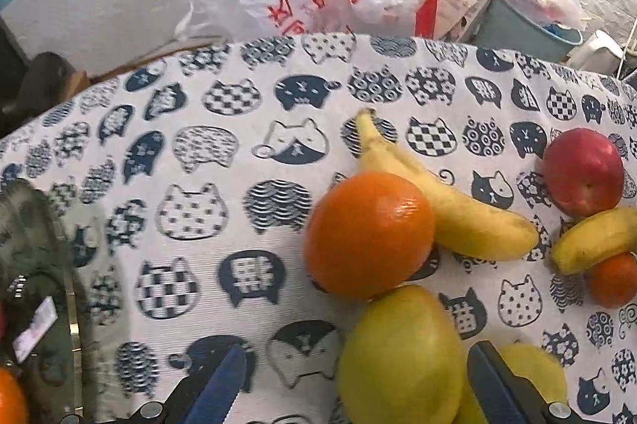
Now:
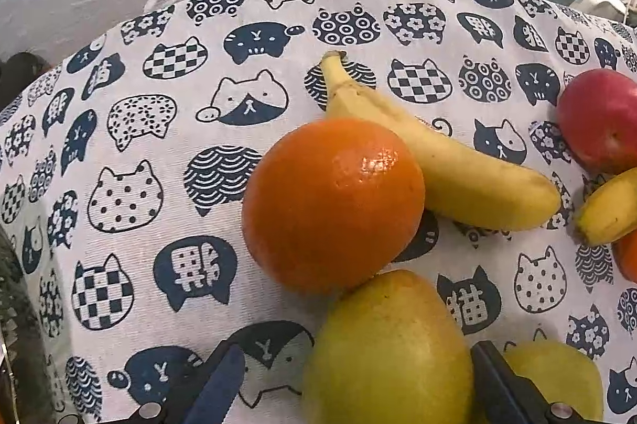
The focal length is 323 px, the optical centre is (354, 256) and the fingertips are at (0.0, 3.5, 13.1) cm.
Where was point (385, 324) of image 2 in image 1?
[401, 328]
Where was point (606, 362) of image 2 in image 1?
[575, 371]
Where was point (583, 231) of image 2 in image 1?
[556, 263]
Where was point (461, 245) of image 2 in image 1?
[457, 271]
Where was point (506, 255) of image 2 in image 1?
[492, 280]
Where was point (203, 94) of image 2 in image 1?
[258, 133]
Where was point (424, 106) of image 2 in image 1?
[434, 159]
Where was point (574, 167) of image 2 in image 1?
[554, 210]
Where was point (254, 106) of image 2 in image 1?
[301, 149]
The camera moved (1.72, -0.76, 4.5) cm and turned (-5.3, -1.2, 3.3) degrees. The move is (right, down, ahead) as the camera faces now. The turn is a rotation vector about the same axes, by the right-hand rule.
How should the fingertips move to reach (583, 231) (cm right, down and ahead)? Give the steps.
Same point in image 1: (556, 263)
Lens distortion: too large to triangulate
Depth ≈ 15.2 cm
Right of the camera ≈ 13.3 cm
Down from the camera ≈ -1.4 cm
From the fingertips = (right, down, depth) − fingertips = (13.3, -1.4, 15.2) − (0.0, 3.5, 13.1) = (13.3, -4.9, 2.1) cm
If I closed now, would that point be between the fingertips? no
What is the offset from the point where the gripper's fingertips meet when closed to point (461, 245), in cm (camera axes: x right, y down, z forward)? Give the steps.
Same point in image 1: (457, 271)
Lens distortion: small
Corrected for the turn = (457, 271) rotated by (5.3, 1.2, -3.3) degrees = (464, 235)
Shift in y = 235 − 245 = -10 px
Pixels from centre = 235 − 256 = -21 px
Depth = (focal length × move down − pixels from centre × move ahead) / shift = (323 × (-0.76) − (-21) × 4.5) / (-10) = (-245.48 − (-94.5)) / (-10) = -150.98 / (-10) = 15.1 cm
Right of the camera ≈ 5.2 cm
Down from the camera ≈ -0.5 cm
From the fingertips = (right, down, depth) − fingertips = (5.2, -0.5, 15.1) − (0.0, 3.5, 13.1) = (5.2, -4.0, 2.0) cm
If I closed now, would that point be between the fingertips? no
